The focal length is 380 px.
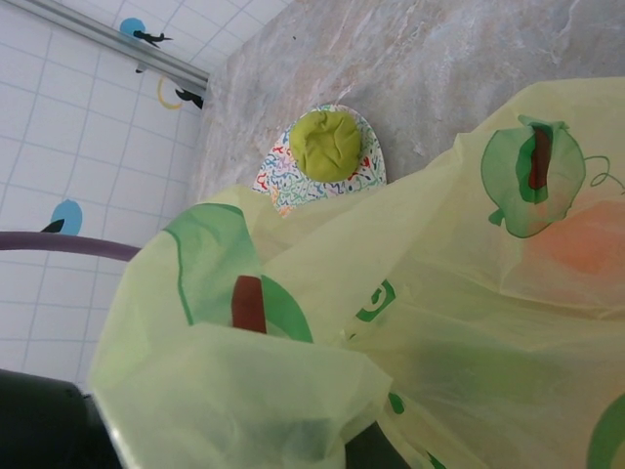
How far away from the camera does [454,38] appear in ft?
1.024

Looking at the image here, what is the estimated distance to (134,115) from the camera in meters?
0.795

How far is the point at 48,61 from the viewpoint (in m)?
0.703

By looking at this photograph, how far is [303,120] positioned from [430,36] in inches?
5.28

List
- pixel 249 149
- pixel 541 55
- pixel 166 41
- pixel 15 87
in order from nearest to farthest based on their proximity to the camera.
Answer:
1. pixel 541 55
2. pixel 249 149
3. pixel 15 87
4. pixel 166 41

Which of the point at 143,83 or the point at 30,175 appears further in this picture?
the point at 143,83

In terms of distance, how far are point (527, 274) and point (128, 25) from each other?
0.828 meters

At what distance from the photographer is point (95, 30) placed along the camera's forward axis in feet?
2.385

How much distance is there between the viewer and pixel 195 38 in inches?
29.05

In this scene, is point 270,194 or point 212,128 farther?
point 212,128

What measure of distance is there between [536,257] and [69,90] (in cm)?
83.7

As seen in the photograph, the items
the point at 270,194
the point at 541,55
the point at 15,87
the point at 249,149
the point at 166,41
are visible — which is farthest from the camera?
the point at 166,41

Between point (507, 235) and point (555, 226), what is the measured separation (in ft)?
0.079

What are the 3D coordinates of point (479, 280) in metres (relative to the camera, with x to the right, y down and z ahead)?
(0.090, 0.025, 0.211)

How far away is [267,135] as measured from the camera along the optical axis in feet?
1.801

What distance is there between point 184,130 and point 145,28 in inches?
8.25

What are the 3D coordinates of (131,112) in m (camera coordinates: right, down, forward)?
(-0.385, -0.255, 0.791)

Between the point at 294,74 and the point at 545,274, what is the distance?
428mm

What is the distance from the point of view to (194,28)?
0.708 metres

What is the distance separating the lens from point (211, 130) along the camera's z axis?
744mm

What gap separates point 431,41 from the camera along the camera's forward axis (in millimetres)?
332

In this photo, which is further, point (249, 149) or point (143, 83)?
point (143, 83)

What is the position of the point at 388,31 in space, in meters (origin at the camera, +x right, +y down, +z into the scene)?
(0.072, -0.204, 0.381)
